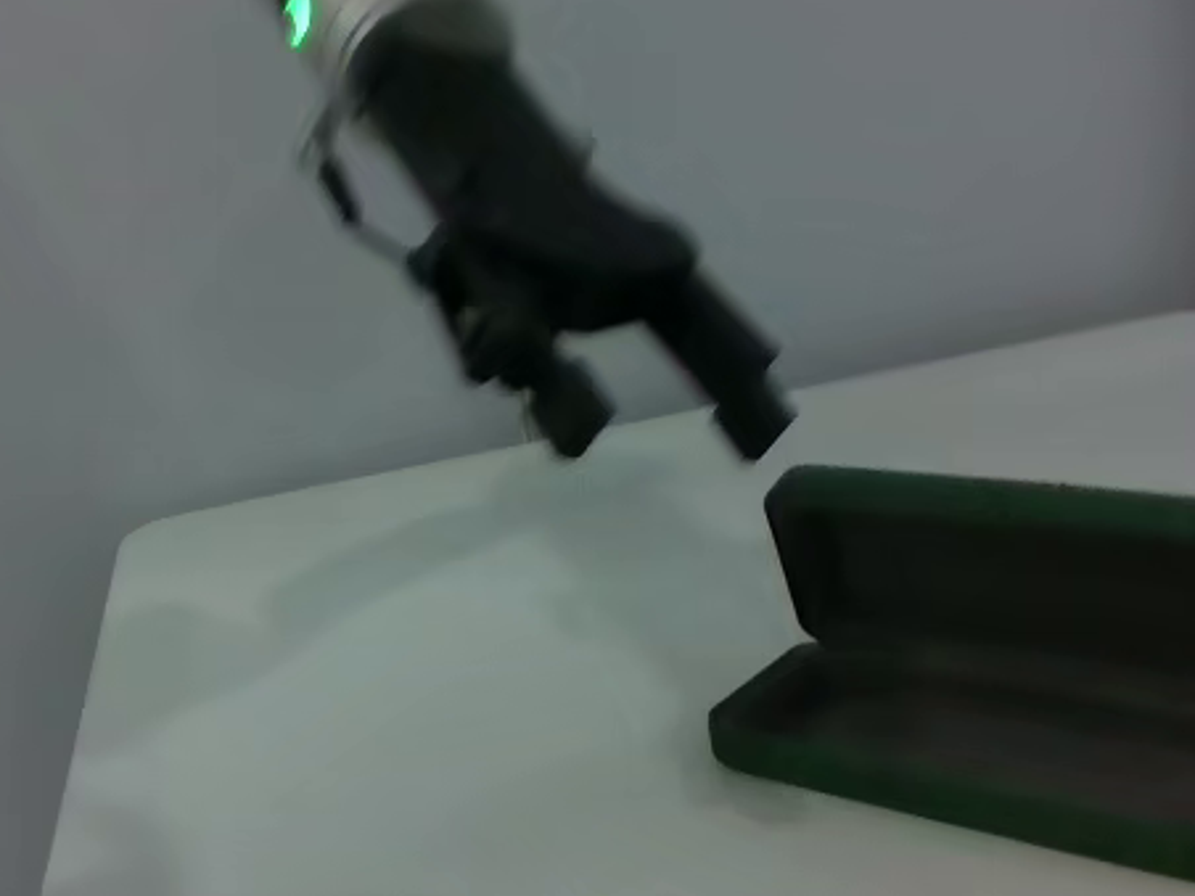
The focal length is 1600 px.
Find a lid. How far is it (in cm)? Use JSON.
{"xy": [1037, 569], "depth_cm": 45.5}
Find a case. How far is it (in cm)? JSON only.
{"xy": [1037, 662], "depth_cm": 47.3}
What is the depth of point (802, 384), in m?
0.808
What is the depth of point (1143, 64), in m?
0.776
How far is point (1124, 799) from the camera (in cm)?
41.6
